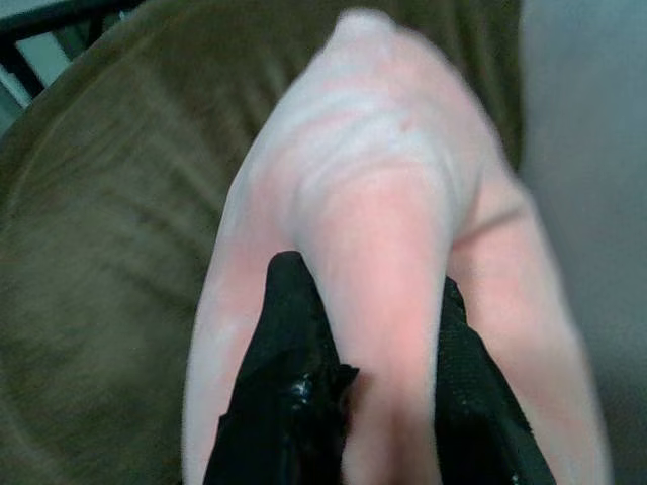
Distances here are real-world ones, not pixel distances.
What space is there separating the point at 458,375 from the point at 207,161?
15.54 inches

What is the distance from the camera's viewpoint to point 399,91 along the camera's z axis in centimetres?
12.7

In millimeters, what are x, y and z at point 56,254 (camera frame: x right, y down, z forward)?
(-226, 14, 346)

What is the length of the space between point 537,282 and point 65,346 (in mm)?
363

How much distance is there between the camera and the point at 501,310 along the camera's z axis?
0.110m

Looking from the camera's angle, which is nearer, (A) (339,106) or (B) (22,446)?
(A) (339,106)

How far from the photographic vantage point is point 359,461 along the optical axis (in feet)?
0.187

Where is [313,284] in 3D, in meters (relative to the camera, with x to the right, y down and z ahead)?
(-0.002, 0.008, 0.069)

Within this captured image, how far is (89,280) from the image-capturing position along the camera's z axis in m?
0.358

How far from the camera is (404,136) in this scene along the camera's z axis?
3.66 inches

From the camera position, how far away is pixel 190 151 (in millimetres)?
409

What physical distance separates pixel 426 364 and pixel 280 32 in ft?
1.362

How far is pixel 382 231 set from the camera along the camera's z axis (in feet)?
0.214

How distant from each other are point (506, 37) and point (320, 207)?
1.358 feet

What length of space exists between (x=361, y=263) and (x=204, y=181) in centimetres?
38.2

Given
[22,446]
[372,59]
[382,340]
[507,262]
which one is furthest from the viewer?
[22,446]

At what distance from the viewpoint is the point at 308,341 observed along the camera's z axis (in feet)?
0.198

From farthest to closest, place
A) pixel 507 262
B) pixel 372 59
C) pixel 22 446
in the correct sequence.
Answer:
pixel 22 446 > pixel 372 59 > pixel 507 262

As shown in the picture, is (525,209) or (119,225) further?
(119,225)

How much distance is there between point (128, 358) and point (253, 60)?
30.8 centimetres

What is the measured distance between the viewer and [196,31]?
0.407 meters

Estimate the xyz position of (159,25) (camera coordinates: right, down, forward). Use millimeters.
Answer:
(-166, -213, 413)
